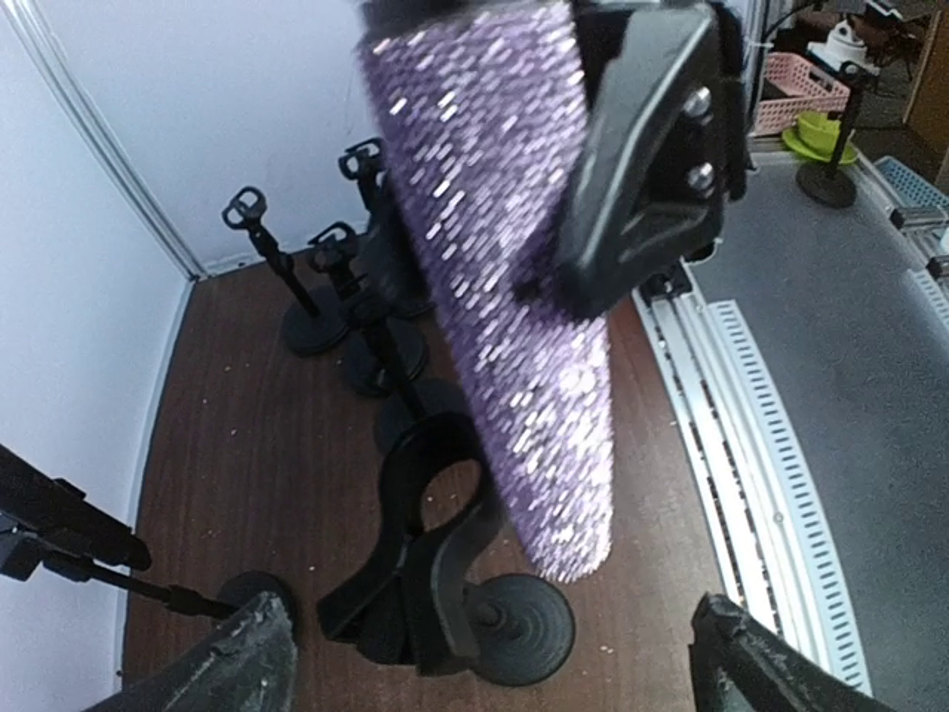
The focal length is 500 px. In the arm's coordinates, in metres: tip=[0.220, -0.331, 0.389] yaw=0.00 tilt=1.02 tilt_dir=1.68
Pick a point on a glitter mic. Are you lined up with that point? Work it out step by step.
Glitter mic: at (476, 82)
Going straight down, the gripper lands at: (564, 655)
Error right in the picture ~ 0.010 m, after correcting for the viewing angle (in raw pixels, the point is left of the landing spot)
Error up in the picture ~ 0.069 m
Picture right, in the arm's axes = (cos(yaw), sin(yaw)) = (cos(0.00), sin(0.00)) = (1.000, 0.000)
Picture up, in the arm's axes = (-sin(yaw), cos(yaw)) = (0.000, 1.000)
Move = error right * picture right + error up * picture up = 0.010 * (1.000, 0.000) + 0.069 * (0.000, 1.000) = (0.010, 0.069) m
Target = tip + move = (0.220, -0.331) + (0.010, 0.069) = (0.230, -0.262) m
Distance to move = sqrt(0.010**2 + 0.069**2) = 0.070 m
Lined up (within 0.02 m)? 0.070 >= 0.02, so no
